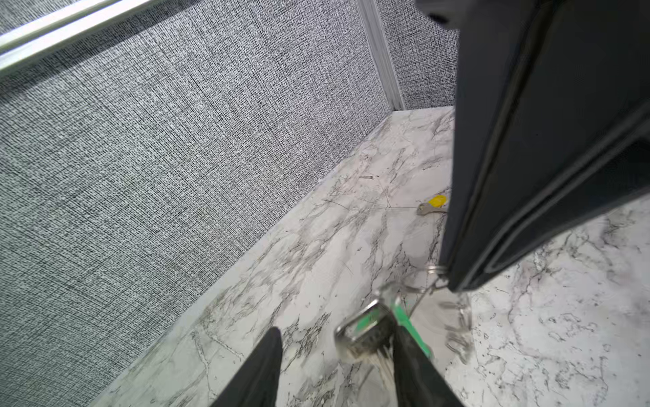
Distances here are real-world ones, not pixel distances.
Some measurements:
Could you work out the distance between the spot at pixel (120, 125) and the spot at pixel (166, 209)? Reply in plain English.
Between the spot at pixel (120, 125) and the spot at pixel (166, 209), the distance is 17cm.

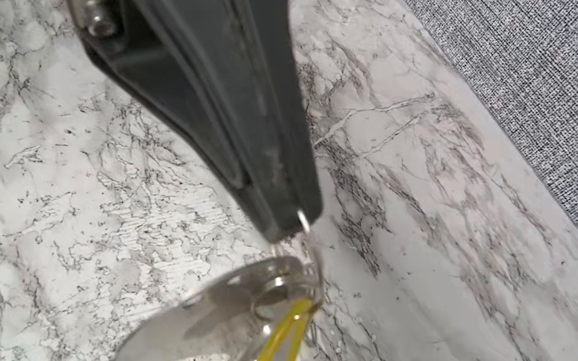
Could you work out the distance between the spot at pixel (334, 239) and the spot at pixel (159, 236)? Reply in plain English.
Between the spot at pixel (334, 239) and the spot at pixel (159, 236), the distance is 16cm.

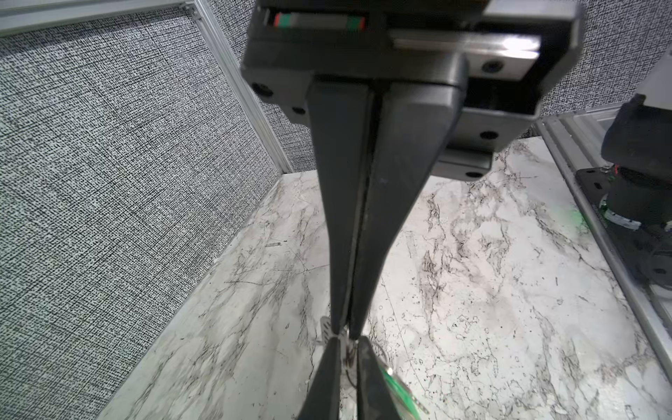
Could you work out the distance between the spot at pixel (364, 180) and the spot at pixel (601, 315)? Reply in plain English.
Between the spot at pixel (364, 180) and the spot at pixel (601, 315), the distance is 35cm.

